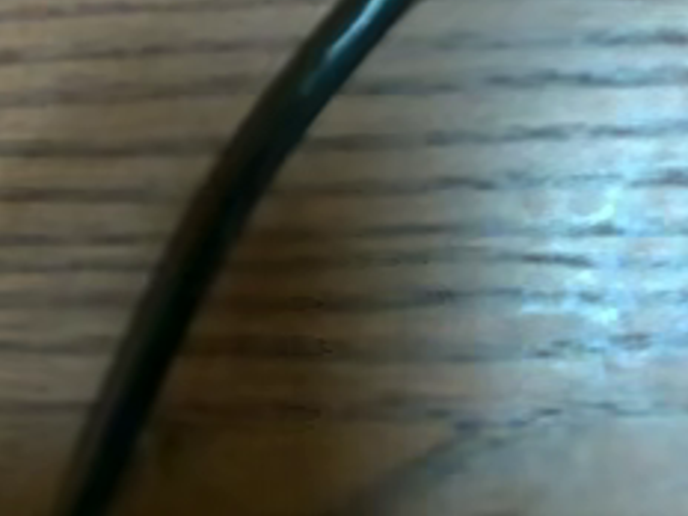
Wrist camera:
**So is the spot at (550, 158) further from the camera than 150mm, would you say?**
No.

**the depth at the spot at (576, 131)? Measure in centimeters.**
It's about 10.2cm away.

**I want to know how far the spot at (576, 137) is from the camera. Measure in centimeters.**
Its depth is about 10.2cm.

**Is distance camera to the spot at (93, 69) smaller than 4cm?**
No.

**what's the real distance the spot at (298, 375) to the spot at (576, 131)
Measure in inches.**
That's roughly 1.5in.

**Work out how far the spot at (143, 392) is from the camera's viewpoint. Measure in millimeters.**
I'd estimate 103mm.

